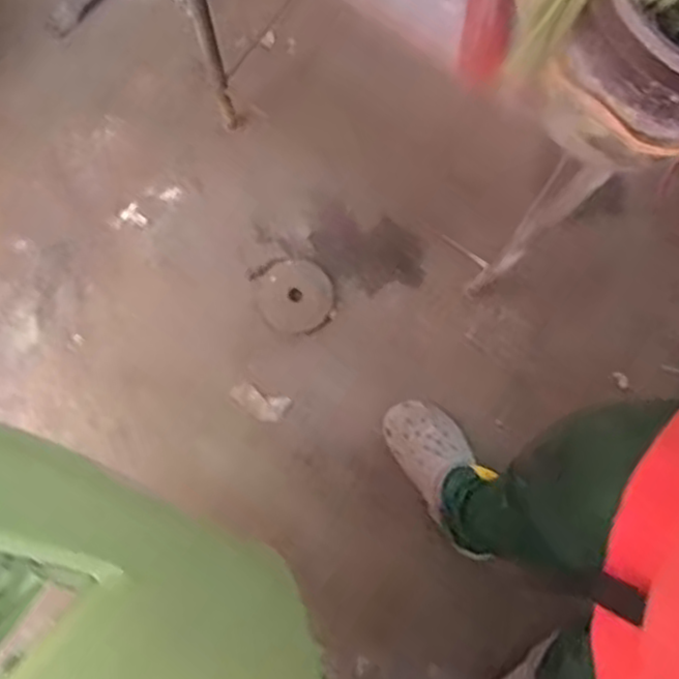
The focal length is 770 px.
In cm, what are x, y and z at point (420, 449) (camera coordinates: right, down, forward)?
(13.9, 18.1, 138.2)

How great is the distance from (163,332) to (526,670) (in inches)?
32.99

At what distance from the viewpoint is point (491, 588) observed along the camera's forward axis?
1.43m

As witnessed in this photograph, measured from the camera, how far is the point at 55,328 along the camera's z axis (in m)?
1.45

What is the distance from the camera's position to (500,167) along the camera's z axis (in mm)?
1420

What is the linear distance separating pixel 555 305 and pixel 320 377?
460mm

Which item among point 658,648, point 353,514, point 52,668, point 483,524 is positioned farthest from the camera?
point 353,514

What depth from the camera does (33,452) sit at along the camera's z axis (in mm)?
751

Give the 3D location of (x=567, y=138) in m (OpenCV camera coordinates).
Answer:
(0.217, -0.193, 0.715)

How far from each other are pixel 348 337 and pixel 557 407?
1.324 feet

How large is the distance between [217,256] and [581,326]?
0.70 meters

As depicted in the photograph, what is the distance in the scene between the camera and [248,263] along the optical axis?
4.744ft

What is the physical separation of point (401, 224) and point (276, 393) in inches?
15.74

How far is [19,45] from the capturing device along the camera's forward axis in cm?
156.8

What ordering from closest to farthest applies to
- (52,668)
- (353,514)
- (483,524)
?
(52,668)
(483,524)
(353,514)

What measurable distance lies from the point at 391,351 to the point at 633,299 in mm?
461

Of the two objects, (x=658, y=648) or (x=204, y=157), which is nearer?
(x=658, y=648)

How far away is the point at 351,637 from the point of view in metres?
1.38

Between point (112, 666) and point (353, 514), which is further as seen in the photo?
point (353, 514)

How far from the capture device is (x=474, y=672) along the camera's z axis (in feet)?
4.57

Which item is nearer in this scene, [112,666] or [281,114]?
[112,666]

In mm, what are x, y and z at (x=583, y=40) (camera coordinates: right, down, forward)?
(191, -235, 578)

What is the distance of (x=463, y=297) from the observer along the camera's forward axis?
1476 millimetres
